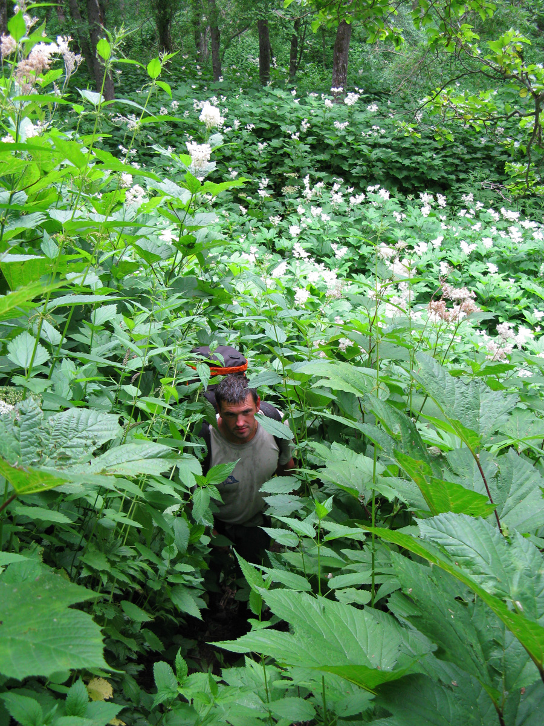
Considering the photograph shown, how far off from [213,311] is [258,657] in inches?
77.8

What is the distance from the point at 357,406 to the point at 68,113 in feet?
42.9

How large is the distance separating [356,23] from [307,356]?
21.5 m

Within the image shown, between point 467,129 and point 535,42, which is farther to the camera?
point 535,42

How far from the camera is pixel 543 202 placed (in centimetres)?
1181

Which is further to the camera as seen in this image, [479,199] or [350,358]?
[479,199]

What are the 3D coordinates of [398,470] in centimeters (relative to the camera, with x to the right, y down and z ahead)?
(34, 29, 133)

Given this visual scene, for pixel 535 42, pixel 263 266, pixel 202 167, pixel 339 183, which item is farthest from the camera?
pixel 535 42

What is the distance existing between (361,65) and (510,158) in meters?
12.6

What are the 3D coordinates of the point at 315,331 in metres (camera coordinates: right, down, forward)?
(0.27, -0.19, 3.02)

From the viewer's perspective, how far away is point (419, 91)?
19.0 metres

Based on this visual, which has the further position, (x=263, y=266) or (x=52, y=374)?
(x=263, y=266)

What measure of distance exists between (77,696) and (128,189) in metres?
2.85

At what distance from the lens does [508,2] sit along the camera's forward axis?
47.9 ft

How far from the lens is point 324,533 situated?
2152 mm

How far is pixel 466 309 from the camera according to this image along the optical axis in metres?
2.62

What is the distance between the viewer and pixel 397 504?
1.94 metres

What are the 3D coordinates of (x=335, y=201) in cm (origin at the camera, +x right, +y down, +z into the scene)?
(124, -315, 965)

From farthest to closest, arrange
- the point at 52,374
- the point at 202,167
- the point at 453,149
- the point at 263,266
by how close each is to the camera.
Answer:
the point at 453,149 → the point at 263,266 → the point at 202,167 → the point at 52,374

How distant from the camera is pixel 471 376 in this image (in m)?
2.24

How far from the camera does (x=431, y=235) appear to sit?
30.0ft

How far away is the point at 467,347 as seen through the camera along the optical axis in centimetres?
438

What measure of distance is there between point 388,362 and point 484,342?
2284 mm
